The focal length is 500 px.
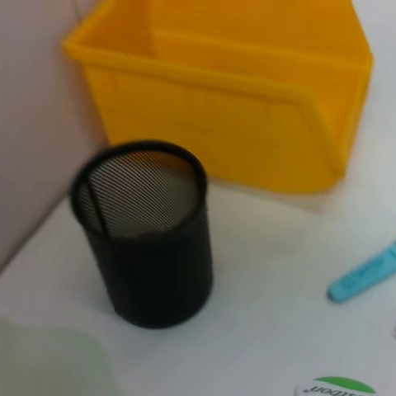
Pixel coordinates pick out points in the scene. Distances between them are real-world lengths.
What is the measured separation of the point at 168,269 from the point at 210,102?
134mm

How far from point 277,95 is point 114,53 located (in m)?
0.12

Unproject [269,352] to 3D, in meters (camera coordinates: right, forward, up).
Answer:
(0.048, 0.340, -0.104)

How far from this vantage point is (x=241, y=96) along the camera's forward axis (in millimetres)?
356

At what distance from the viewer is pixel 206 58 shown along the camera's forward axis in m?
0.49

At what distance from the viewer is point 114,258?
0.969ft

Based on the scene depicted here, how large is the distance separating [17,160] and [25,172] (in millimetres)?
16

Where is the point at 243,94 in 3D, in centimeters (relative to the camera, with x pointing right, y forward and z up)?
(3.2, 35.4, 7.3)

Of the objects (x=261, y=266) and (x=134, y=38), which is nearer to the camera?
(x=261, y=266)

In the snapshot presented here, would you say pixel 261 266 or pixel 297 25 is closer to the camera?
pixel 261 266

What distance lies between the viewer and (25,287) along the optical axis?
386mm

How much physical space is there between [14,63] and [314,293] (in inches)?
10.52

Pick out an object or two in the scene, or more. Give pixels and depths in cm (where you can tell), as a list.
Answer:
- scissors (393, 260): 37.2 cm
- bin (228, 91): 35.7 cm
- pen holder (142, 235)

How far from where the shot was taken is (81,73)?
0.43m

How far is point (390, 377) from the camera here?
32.3 centimetres

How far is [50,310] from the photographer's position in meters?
0.37

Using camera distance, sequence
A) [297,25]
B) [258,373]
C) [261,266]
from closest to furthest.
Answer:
[258,373]
[261,266]
[297,25]

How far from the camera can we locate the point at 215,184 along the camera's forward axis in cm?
44.5
